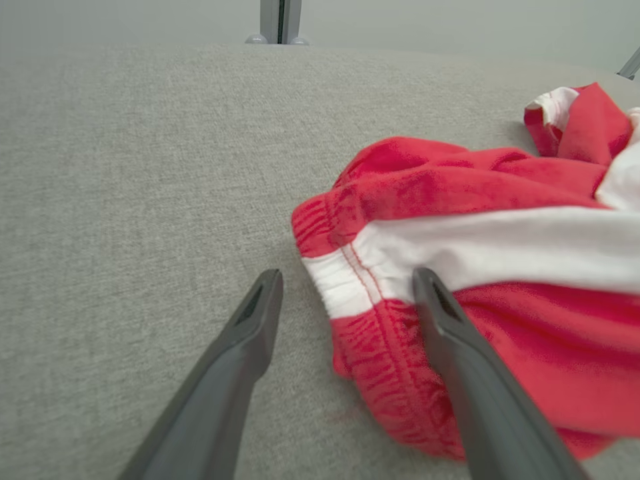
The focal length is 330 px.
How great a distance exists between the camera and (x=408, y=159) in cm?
12.1

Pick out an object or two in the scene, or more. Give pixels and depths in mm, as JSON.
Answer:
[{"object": "elastic waistband", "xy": [346, 287], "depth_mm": 99}]

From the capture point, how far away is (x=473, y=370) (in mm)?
65

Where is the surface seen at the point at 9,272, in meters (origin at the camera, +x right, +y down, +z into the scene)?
(-0.104, 0.011, 0.116)

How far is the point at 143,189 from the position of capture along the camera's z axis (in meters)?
0.15

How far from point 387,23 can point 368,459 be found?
0.69 meters

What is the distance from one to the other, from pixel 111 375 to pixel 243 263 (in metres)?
0.05

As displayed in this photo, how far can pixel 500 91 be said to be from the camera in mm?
283

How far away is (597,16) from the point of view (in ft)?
2.24

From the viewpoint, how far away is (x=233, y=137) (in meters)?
0.18

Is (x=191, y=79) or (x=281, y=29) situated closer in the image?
(x=191, y=79)

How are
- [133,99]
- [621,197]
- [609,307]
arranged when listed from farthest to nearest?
[133,99] > [621,197] > [609,307]

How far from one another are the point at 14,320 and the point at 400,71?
0.955 feet

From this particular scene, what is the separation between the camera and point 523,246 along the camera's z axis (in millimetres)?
90

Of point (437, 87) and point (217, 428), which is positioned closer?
point (217, 428)

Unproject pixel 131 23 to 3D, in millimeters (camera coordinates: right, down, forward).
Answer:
(-268, -309, 495)

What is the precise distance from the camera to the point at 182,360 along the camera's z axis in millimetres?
105

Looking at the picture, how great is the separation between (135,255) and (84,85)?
0.13m
